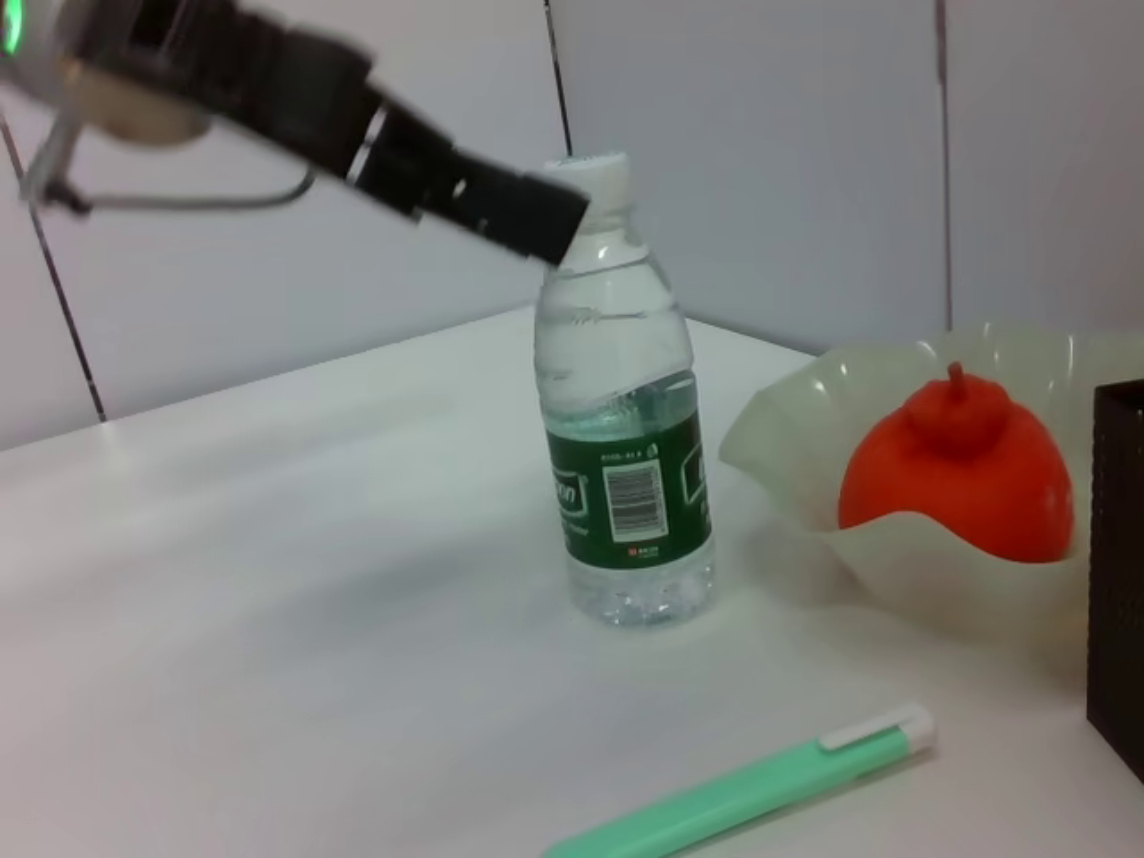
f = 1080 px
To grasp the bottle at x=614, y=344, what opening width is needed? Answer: 57 mm.
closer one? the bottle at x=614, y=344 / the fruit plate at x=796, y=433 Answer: The bottle.
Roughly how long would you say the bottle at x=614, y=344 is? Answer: 179 mm.
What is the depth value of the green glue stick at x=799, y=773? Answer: 323 mm.
